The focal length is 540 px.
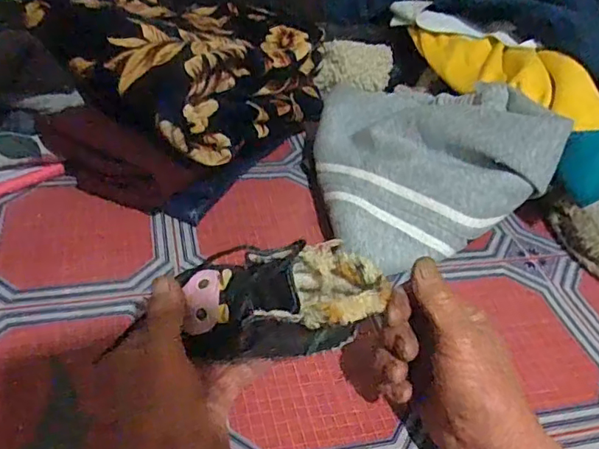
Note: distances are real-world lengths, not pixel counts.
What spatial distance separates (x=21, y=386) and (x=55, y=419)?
0.117 feet

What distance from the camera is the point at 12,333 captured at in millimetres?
384

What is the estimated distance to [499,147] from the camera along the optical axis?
48.5cm

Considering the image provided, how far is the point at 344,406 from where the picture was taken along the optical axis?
14.71 inches

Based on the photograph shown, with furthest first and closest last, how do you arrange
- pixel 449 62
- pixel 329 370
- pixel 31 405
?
pixel 449 62 → pixel 329 370 → pixel 31 405

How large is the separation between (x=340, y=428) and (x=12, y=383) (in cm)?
21.8

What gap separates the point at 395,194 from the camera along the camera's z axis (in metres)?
0.49

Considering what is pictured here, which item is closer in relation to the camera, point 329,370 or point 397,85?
point 329,370

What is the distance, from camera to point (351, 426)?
1.187 ft

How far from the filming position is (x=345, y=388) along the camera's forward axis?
0.39m

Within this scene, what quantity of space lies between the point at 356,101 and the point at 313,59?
0.07 metres

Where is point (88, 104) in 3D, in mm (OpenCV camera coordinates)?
(-205, -117, 520)

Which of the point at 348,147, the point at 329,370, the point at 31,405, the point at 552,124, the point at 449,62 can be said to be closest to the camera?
the point at 31,405

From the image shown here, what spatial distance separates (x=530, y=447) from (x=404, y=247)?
8.27 inches

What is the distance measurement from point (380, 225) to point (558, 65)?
0.866ft

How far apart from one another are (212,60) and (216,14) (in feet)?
0.71

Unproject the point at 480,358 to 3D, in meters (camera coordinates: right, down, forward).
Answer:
(0.100, 0.074, 0.303)

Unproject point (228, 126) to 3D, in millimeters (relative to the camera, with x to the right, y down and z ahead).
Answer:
(-65, -90, 493)

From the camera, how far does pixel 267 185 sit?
0.56m

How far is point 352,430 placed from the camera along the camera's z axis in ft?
1.18

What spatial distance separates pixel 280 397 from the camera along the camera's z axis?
371mm

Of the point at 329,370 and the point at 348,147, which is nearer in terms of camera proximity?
the point at 329,370

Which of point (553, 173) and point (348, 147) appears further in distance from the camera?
point (348, 147)
